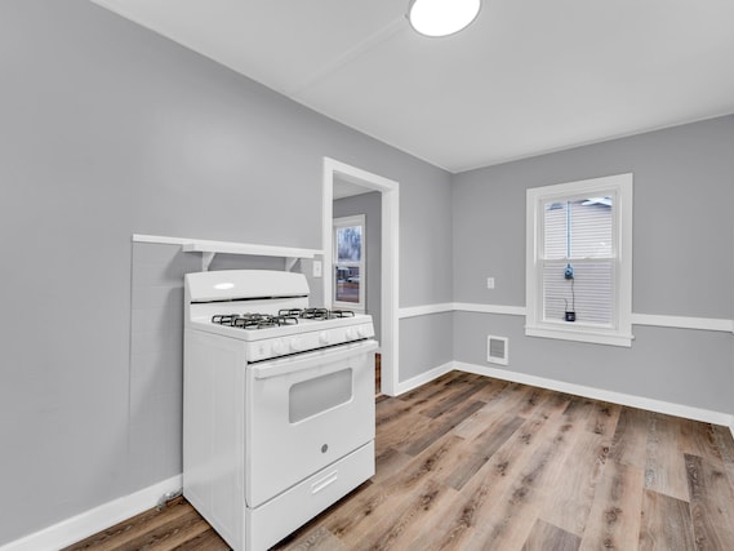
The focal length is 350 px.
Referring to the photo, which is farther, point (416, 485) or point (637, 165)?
point (637, 165)

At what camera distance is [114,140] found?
168 centimetres

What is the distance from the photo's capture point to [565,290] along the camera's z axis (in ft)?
11.7

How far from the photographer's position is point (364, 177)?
3099 millimetres

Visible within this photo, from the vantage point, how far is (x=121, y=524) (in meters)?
1.68

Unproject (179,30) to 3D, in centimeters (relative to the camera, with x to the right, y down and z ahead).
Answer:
(-99, -129, 183)

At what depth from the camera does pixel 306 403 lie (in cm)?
168

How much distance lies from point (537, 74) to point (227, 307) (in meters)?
2.38

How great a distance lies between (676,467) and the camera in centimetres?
217

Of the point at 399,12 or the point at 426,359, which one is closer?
the point at 399,12

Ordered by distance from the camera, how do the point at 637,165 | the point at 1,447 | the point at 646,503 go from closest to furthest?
the point at 1,447 < the point at 646,503 < the point at 637,165

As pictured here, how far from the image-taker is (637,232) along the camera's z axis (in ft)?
10.2

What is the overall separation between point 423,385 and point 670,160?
3027mm

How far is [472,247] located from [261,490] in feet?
11.2

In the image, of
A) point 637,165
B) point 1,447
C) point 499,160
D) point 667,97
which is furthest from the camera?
point 499,160

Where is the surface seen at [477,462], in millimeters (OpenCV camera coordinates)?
(720, 1214, 2253)

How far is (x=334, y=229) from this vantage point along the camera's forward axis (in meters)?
5.76

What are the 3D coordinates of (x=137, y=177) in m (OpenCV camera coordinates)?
(-1.16, -0.50, 1.76)

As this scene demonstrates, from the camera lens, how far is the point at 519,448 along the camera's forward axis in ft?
7.97

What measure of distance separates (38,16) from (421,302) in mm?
3368

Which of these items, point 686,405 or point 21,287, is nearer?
point 21,287

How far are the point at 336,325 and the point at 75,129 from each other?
1507 millimetres

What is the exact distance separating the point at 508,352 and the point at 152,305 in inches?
136
